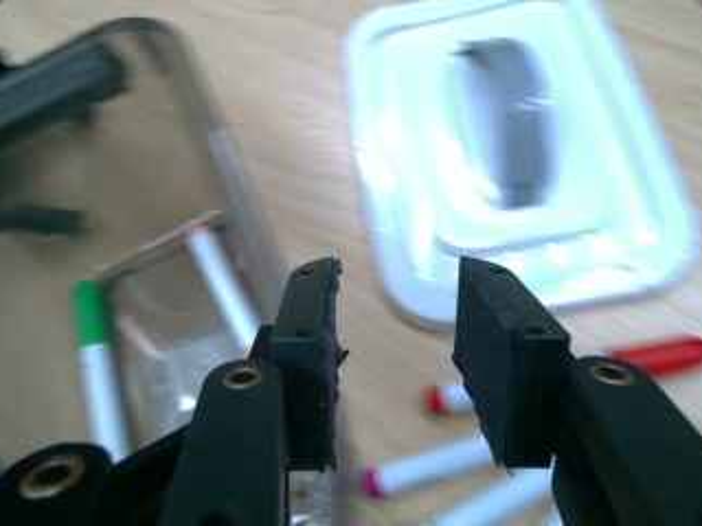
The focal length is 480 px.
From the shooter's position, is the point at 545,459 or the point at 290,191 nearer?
the point at 545,459

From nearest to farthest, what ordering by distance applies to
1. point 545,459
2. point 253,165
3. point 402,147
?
point 545,459, point 402,147, point 253,165

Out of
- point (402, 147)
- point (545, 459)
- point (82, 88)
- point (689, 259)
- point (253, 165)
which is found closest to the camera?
point (545, 459)

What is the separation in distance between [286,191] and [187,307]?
0.096 metres

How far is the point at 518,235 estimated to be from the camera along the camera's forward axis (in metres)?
0.261

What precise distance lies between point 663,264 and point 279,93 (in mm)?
267

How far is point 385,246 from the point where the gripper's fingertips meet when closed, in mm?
160

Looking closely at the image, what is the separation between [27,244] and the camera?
0.339 m

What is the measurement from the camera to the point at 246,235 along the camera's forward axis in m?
0.153

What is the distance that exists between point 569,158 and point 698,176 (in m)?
0.071

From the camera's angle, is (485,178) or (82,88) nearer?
(82,88)

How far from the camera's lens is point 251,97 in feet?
1.148

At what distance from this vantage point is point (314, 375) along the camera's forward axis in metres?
0.074

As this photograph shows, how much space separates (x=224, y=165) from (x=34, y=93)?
12.4 centimetres

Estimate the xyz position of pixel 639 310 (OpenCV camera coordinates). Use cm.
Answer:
(14.9, 2.4, 24.3)

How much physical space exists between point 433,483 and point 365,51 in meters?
0.276

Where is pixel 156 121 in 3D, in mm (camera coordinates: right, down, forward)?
(-147, -108, 363)

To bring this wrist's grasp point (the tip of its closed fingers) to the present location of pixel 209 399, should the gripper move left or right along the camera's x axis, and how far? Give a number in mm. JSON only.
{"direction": "left", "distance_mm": 29}

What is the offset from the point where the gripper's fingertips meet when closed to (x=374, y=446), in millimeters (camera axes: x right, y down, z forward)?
(2, 87, 132)

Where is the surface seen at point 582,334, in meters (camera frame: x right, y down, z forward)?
(0.120, 0.037, 0.245)

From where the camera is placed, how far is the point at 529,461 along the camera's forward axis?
0.076 meters

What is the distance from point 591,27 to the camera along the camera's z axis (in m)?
0.303

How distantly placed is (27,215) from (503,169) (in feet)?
0.960

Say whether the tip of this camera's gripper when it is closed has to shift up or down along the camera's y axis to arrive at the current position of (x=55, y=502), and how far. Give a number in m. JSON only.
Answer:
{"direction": "down", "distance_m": 0.019}

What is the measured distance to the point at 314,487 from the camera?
0.236m

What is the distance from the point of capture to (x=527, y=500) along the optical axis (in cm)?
21.3

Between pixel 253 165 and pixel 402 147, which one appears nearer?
pixel 402 147
